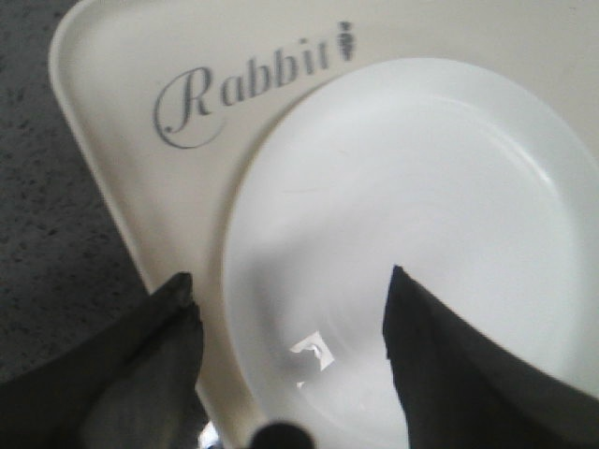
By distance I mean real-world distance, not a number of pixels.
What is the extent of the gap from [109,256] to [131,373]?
108 millimetres

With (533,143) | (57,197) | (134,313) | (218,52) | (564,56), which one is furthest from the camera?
(564,56)

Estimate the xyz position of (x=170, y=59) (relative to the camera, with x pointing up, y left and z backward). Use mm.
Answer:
(60, 54, -192)

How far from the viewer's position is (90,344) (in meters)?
0.080

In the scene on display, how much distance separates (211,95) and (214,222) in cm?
5.4

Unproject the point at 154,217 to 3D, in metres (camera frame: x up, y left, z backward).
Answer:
(-0.005, 0.057, -0.179)

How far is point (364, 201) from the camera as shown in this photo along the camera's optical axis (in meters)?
0.202

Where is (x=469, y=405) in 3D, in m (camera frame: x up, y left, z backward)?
(-0.034, -0.029, -0.079)

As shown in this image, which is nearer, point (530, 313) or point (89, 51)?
point (89, 51)

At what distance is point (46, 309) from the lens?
0.167 metres

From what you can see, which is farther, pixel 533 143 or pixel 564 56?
pixel 564 56

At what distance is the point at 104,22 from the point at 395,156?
13.4cm

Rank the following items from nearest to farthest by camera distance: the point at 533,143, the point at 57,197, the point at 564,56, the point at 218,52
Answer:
1. the point at 57,197
2. the point at 218,52
3. the point at 533,143
4. the point at 564,56

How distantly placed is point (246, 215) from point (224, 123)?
42 mm

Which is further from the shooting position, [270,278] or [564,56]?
[564,56]

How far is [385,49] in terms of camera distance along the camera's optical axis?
0.220 metres

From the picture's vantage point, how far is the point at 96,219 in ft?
0.577

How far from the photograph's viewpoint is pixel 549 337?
0.213 metres

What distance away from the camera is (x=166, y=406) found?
0.093m

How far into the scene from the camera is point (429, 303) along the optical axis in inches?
3.89

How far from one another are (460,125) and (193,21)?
0.130 metres

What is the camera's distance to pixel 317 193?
0.196 metres

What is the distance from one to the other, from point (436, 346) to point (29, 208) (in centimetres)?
15.2
